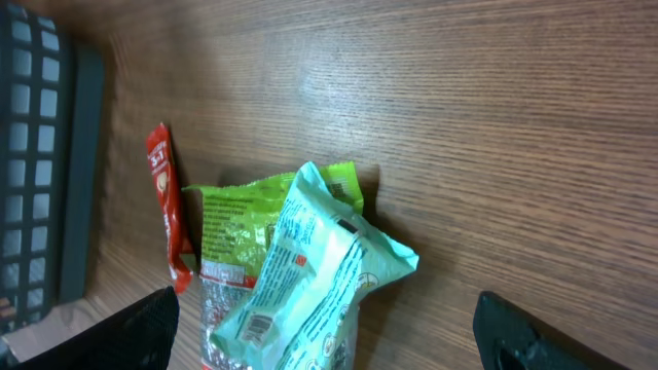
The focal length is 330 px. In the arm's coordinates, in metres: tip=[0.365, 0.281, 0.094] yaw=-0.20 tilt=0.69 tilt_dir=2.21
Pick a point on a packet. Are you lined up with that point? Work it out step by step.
Packet: pixel (158, 142)
Where the gripper would land if it went straight down: (411, 257)
Offset right in the image ~ -0.245 m
Offset up in the image ~ 0.075 m
Image right, in the arm's axes = (cos(yaw), sin(yaw)) = (cos(-0.20), sin(-0.20)) = (0.980, -0.199)
Image up, in the arm's axes = (-sin(yaw), cos(yaw)) = (0.199, 0.980)
Move = offset right * image right + offset up * image up = -0.245 * (0.980, -0.199) + 0.075 * (0.199, 0.980) = (-0.225, 0.122) m
Target = tip + move = (0.365, 0.281) + (-0.225, 0.122) = (0.140, 0.403) m
Distance to move = sqrt((-0.225)**2 + 0.122**2) = 0.256 m
Lined up (within 0.02 m)? 0.256 >= 0.02, so no
